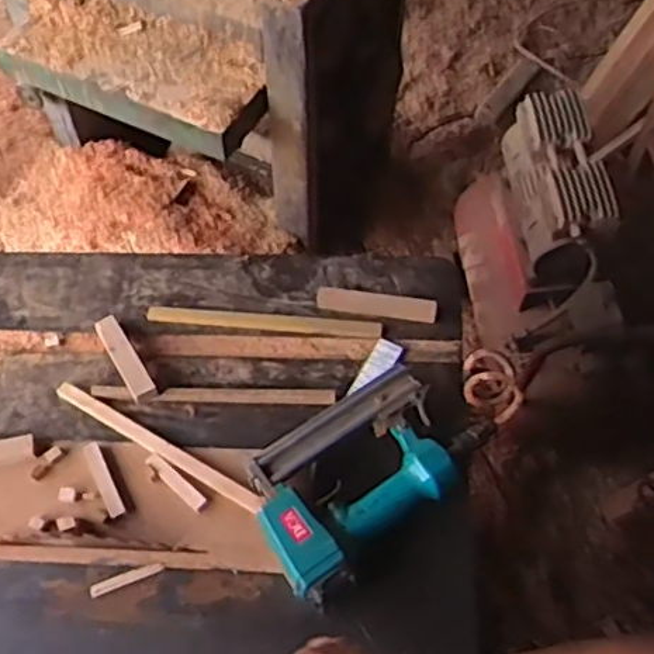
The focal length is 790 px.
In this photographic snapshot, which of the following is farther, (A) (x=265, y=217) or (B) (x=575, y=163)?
(A) (x=265, y=217)

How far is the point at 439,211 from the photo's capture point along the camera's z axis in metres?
1.893

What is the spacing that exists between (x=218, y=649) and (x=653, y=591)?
3.125 feet

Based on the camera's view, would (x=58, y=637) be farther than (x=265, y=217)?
No

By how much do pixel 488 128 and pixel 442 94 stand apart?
241mm

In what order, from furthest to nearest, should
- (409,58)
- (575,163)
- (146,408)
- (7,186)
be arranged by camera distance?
(409,58), (7,186), (575,163), (146,408)

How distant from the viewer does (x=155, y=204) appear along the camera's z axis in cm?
163.8

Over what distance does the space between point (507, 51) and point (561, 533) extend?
4.880 ft

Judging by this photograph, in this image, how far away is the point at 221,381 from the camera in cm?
91.6

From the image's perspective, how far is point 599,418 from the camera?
1.336 m

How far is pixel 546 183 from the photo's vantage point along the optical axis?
4.150 feet

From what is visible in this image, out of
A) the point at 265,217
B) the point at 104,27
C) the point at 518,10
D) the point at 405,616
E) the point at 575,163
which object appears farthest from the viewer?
the point at 518,10

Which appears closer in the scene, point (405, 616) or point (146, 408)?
point (405, 616)

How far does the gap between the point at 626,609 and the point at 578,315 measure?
0.566m

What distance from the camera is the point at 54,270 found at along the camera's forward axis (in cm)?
100.8

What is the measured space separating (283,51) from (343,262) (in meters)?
0.461

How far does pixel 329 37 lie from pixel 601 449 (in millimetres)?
856

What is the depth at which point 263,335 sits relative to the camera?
94.9 centimetres

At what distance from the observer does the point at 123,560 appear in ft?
2.693

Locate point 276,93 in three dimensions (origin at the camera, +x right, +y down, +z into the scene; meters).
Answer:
(-0.086, -0.396, 1.339)

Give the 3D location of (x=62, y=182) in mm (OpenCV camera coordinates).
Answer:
(-607, -333, 1793)

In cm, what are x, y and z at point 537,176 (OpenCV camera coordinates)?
(34.2, -24.4, 130.2)

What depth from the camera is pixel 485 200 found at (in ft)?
5.189
